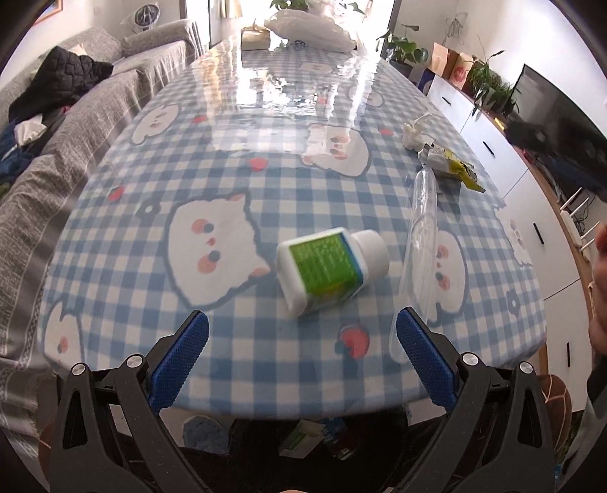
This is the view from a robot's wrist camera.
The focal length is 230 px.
Q: From where this photo was taken, how far away is the spot at [305, 262]?
a. 69 mm
b. 129 mm
c. 37 mm
A: b
Q: What's the distance to the spot at [282, 279] from the camera position?
a. 19 mm
b. 38 mm
c. 148 mm
d. 74 mm
A: c
Q: I'm trying to figure out if the spot at [438, 188] or the spot at [118, 272] is closer to the camera. Which?
a. the spot at [118, 272]
b. the spot at [438, 188]
A: a
Q: quick q: the spot at [253, 212] farther from cam than the spot at [306, 239]?
a. Yes
b. No
A: a
Q: Find the depth of the spot at [293, 107].
a. 164 mm
b. 298 mm
A: b
